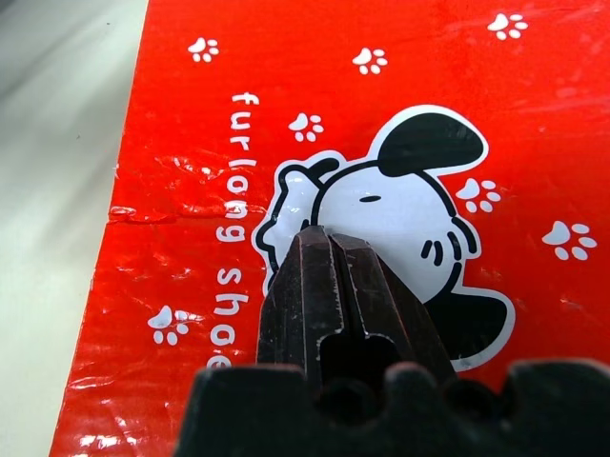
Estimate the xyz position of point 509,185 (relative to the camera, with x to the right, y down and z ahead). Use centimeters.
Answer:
(6.3, -1.3, 11.2)

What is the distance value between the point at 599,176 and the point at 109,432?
155 mm

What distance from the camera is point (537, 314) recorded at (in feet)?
0.320

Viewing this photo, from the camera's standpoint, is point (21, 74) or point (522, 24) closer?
point (522, 24)

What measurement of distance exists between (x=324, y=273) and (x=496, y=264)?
5.9cm

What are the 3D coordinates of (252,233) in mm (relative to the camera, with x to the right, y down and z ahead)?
(-15, 2, 116)

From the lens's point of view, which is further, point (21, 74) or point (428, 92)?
point (21, 74)

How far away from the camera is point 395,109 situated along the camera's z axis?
0.127 metres

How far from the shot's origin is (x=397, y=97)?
12.9 centimetres

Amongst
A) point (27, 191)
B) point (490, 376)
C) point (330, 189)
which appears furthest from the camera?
point (27, 191)

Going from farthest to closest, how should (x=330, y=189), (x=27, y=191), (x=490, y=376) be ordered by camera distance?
1. (x=27, y=191)
2. (x=330, y=189)
3. (x=490, y=376)

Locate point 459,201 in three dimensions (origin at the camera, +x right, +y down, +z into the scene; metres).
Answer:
(0.048, -0.008, 0.112)

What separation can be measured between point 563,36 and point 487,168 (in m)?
0.060

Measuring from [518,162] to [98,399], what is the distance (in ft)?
0.455

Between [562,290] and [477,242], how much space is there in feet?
0.081

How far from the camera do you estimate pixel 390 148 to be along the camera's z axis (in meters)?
0.122

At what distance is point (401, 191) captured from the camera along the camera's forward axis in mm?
115

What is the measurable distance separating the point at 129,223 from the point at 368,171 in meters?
0.079

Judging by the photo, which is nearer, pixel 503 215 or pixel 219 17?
pixel 503 215

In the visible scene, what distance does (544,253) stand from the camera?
0.104 m

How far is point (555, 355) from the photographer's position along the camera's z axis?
0.093 meters

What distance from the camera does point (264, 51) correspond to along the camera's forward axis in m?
0.143

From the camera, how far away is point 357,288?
6.9 cm
